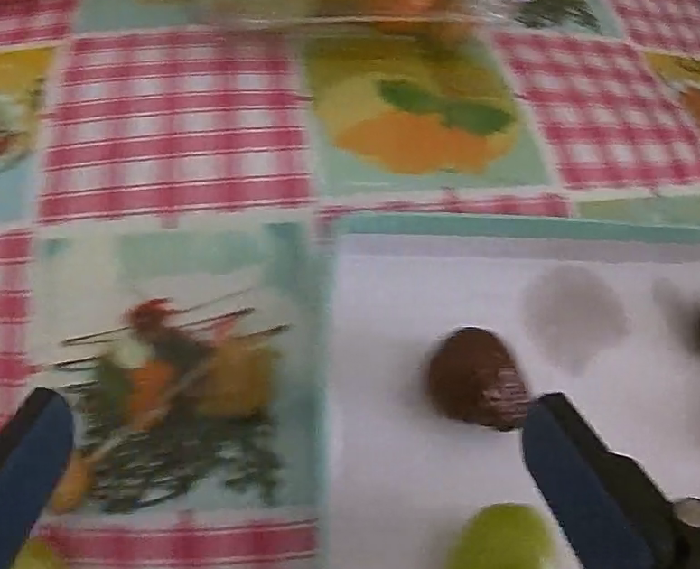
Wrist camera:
> What is the distance between the camera and the spot at pixel x=38, y=0? Give it in centimetres. Just the number.
26.7
> Please verify whether the lens is less than 33 centimetres from the spot at pixel x=229, y=473. Yes or no?
Yes.
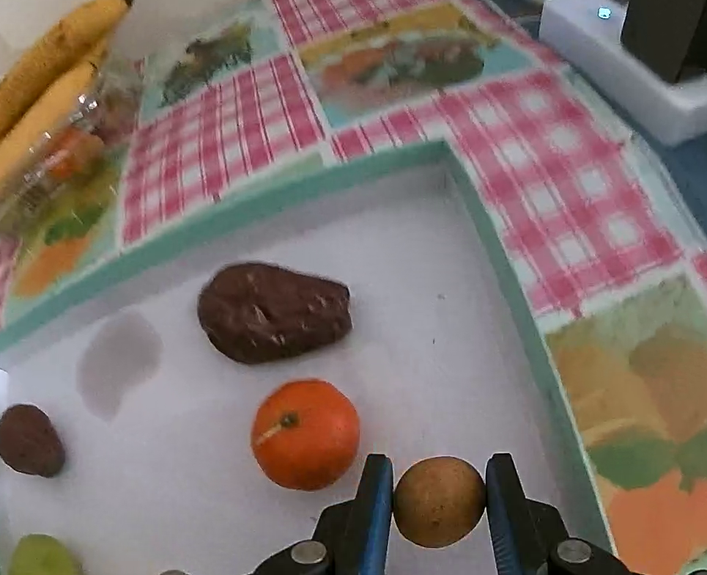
> What is the distance between the camera and the spot at pixel x=521, y=42? Give it in centimetres. Just the number.
22.6
> Please verify whether the lens is less than 12 centimetres from the spot at pixel x=342, y=144. Yes or no?
No.
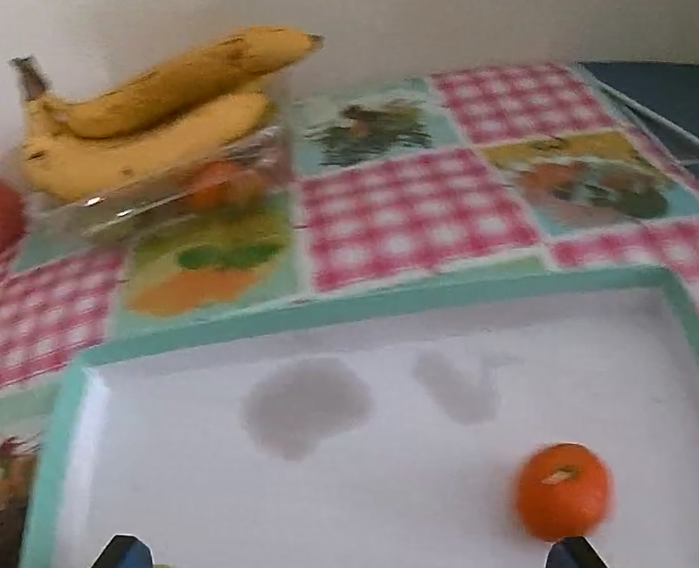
> What is the distance between the camera and the spot at pixel x=301, y=473? Give it in centimetres. Just the number.
20.7
> Please verify whether the lens is less than 23 centimetres from the spot at pixel x=640, y=45. Yes or no?
No.
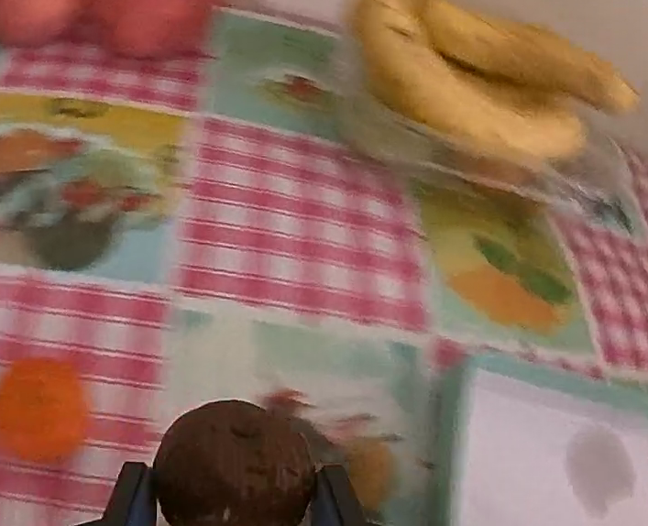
> What is the distance between the camera and the spot at pixel x=579, y=419? Give it in centimetres. Just the number.
27.5
> Please verify whether the lens is less than 24 centimetres from the spot at pixel x=88, y=466. Yes or no?
Yes.
